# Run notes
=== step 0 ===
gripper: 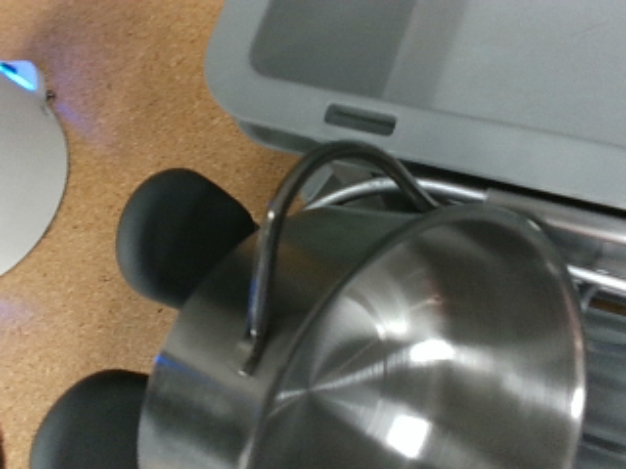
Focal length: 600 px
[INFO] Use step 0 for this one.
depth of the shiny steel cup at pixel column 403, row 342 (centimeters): 19.2
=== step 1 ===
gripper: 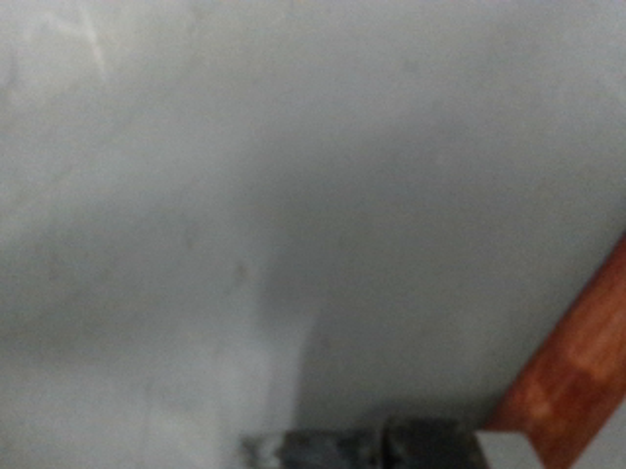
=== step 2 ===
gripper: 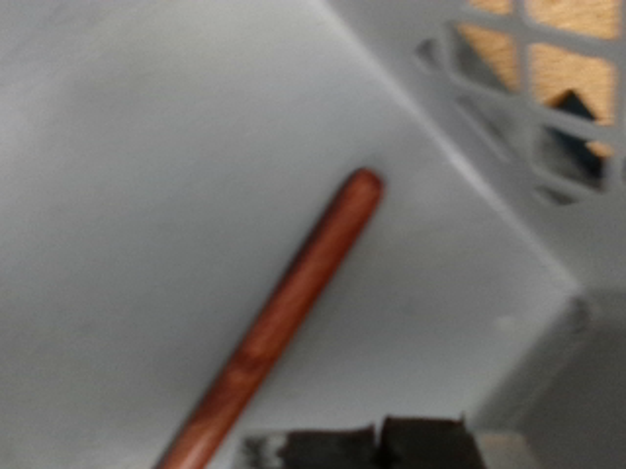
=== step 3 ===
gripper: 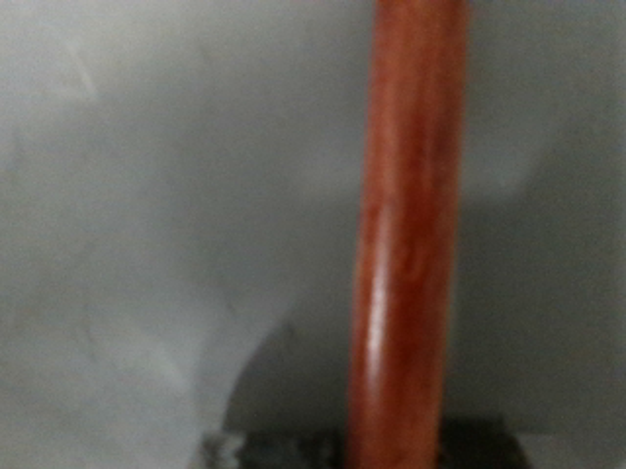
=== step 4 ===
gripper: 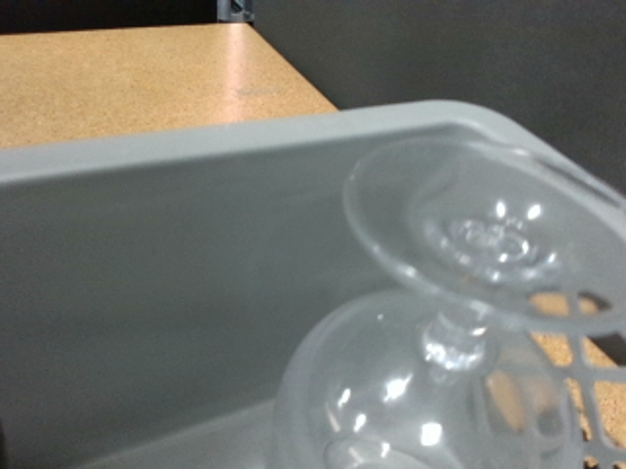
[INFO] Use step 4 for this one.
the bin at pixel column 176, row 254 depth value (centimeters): 18.4
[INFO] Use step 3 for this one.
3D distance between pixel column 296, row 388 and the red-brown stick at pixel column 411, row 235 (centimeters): 2.1
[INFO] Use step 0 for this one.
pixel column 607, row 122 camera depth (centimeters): 26.8
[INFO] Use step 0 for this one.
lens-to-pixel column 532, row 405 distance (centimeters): 18.3
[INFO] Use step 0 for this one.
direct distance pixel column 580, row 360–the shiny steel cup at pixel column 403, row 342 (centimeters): 5.2
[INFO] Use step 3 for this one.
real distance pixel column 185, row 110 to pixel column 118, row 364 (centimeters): 2.9
